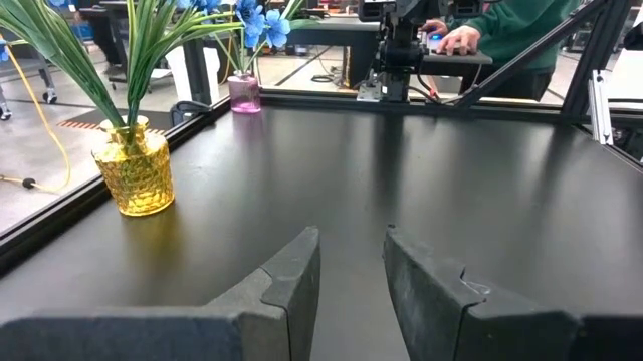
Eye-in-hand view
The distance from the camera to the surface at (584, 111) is 66.0 cm.
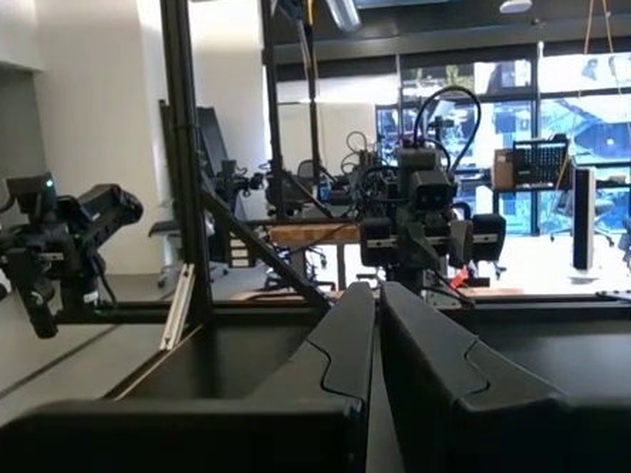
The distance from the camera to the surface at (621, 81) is 372.3 cm.
